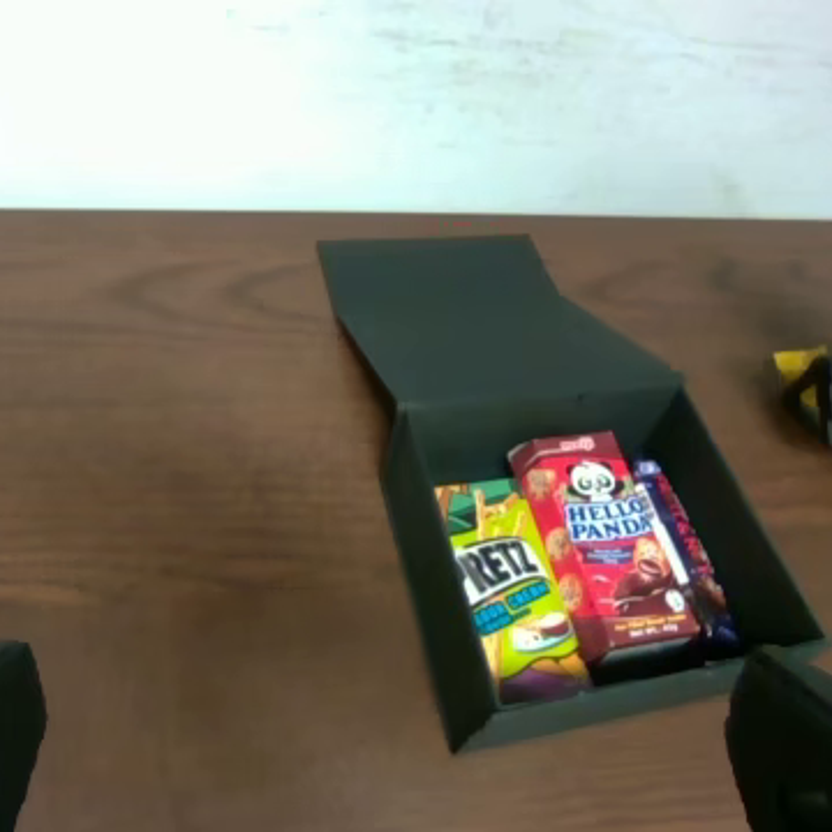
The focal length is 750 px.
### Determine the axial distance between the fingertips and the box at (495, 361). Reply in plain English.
Approx. 40.6 centimetres.

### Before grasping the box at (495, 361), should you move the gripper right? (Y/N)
Y.

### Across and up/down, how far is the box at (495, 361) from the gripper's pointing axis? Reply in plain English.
The gripper should go 7.9 centimetres to the right and 11.8 centimetres down.

